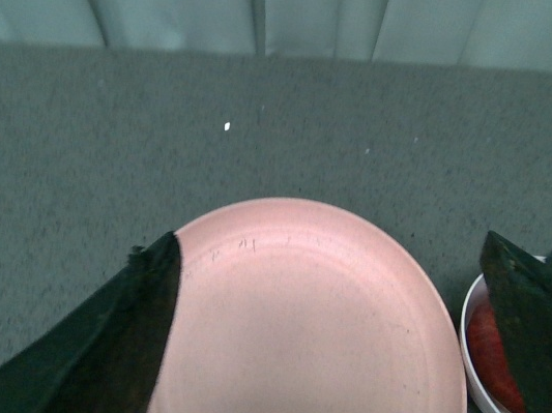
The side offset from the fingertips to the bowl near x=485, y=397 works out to ten centimetres to the right.
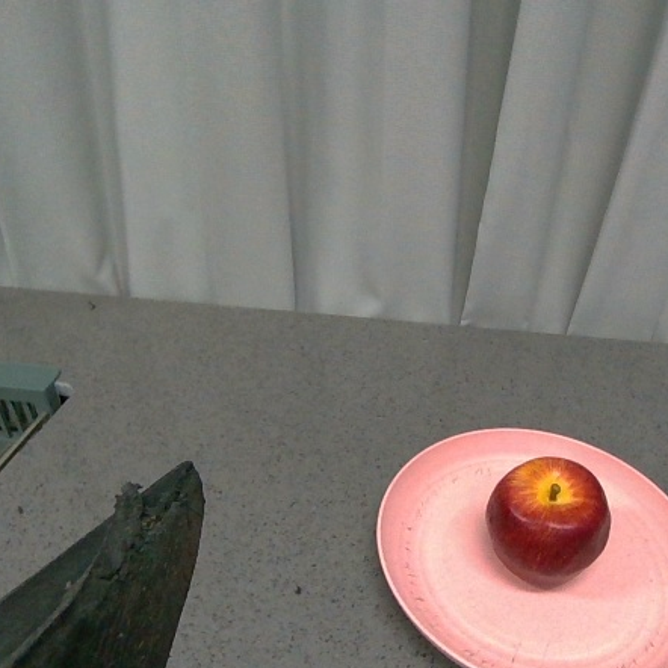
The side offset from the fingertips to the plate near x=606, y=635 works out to thirteen centimetres to the right.
